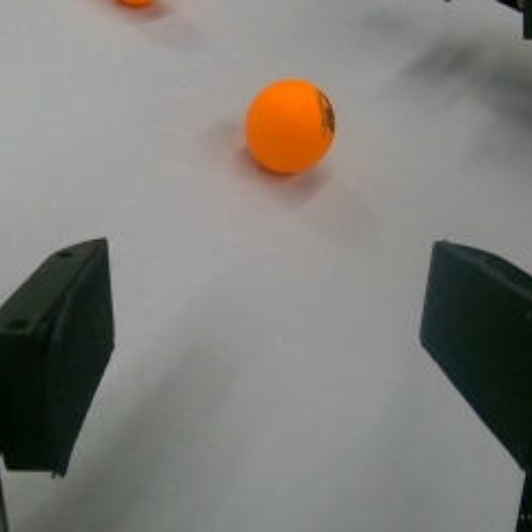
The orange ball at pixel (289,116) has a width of 4 centimeters.
